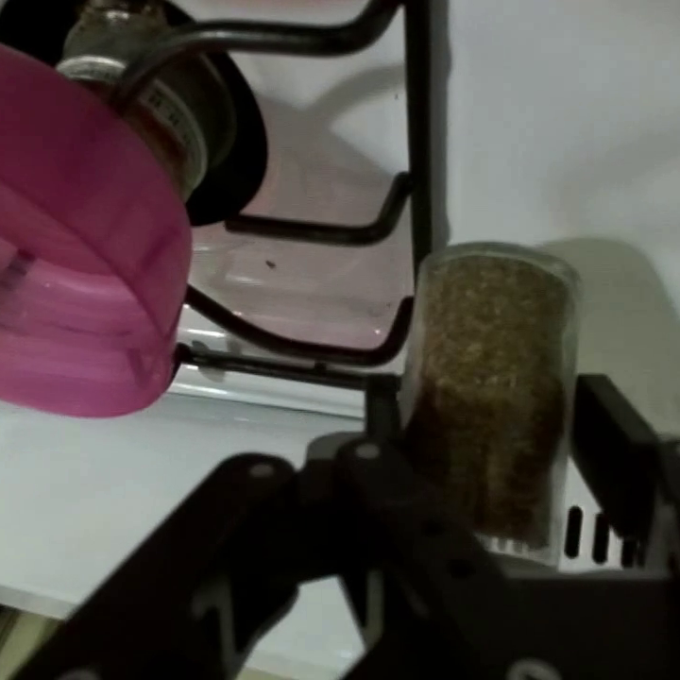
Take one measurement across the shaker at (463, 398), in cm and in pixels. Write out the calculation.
Actual size ~ 3.7 cm
Edge pixels: (398, 394), (573, 406)
Size in the image = sqrt((573 - 398)**2 + (406 - 394)**2) = 175 px
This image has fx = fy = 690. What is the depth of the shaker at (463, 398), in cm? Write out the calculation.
Depth = focal length * actual size / size in the image = 690 * 3.7 / 175 = 14.6 cm
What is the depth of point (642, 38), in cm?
16.5
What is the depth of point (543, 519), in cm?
13.5
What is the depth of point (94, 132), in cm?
16.3
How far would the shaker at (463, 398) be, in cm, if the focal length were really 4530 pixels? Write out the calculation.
Depth = focal length * actual size / size in the image = 4530 * 3.7 / 175 = 95.8 cm
